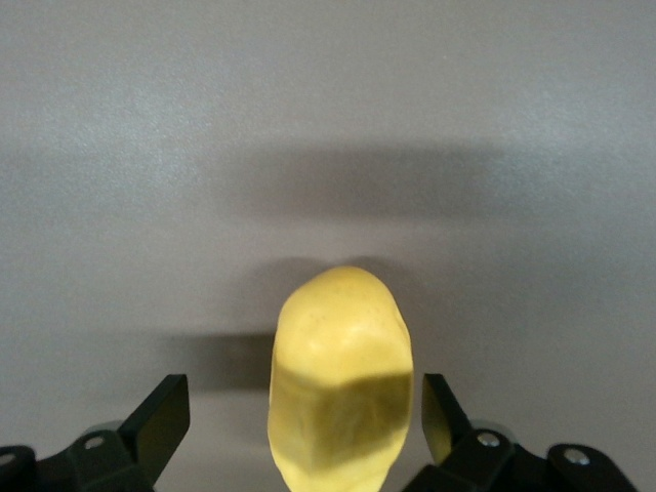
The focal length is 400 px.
Q1. Give the fingertip-relative position of the potato at [340, 328], gripper frame. Report lengths in m.
A1. right by 0.013 m, up by 0.043 m, back by 0.041 m

